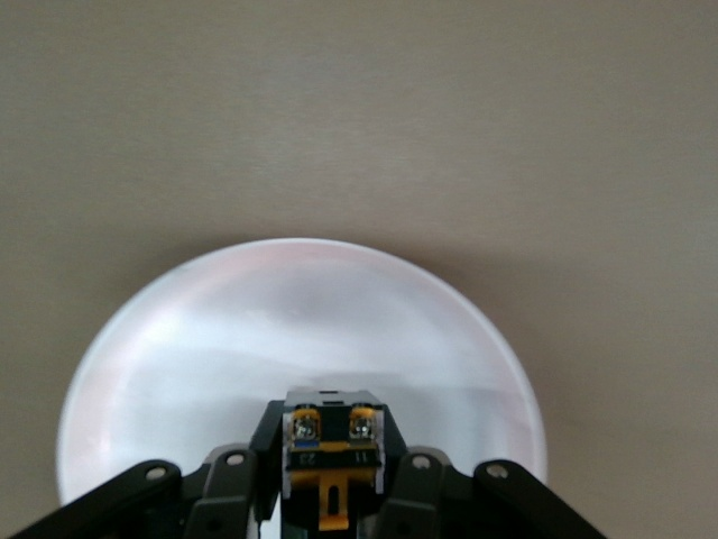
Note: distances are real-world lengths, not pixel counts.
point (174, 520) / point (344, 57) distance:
6.2 inches
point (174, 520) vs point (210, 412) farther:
Point (210, 412)
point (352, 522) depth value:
3.5 inches
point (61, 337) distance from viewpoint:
7.1 inches
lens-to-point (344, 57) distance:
6.5 inches
